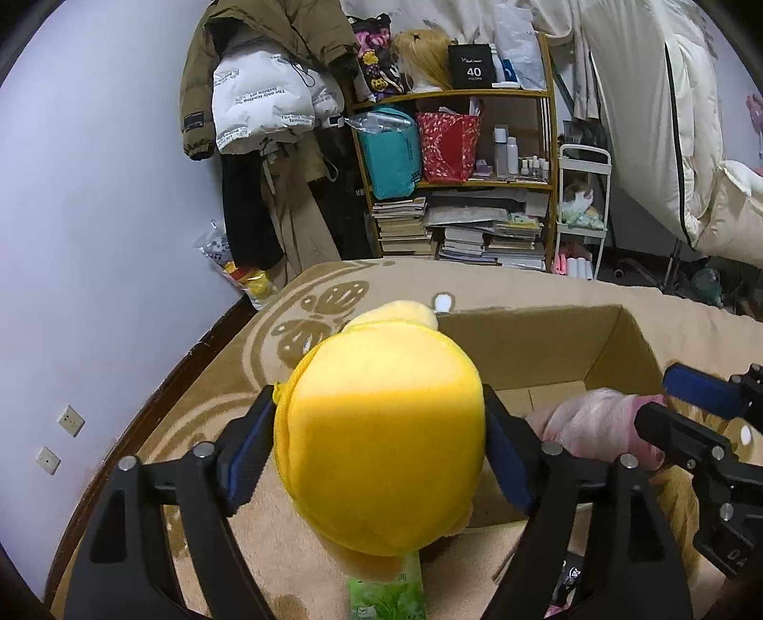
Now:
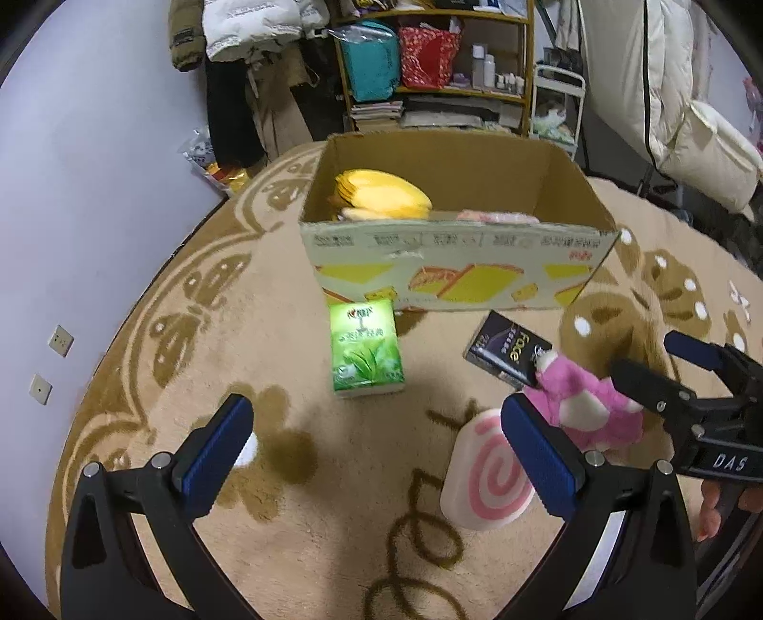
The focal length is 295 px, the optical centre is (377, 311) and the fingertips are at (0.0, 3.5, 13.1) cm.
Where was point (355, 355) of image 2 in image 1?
[375, 598]
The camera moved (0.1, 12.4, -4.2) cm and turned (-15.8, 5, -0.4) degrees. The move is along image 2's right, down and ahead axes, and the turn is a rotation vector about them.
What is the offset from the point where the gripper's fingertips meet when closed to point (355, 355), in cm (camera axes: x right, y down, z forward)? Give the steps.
Match in image 1: (375, 598)
Lens distortion: too large to triangulate
Estimated depth ≈ 22.2 cm
Right of the camera = (x − centre x) × depth / focal length = (355 − 377) × 22.2 / 295 = -1.7 cm
Down from the camera = (y − centre y) × depth / focal length = (355 − 311) × 22.2 / 295 = 3.3 cm
From the fingertips = (right, down, depth) − fingertips = (-1.7, 3.3, 22.2) − (0.0, 3.5, 13.1) = (-1.7, -0.2, 9.1) cm
Is that point where the fingertips would close? no
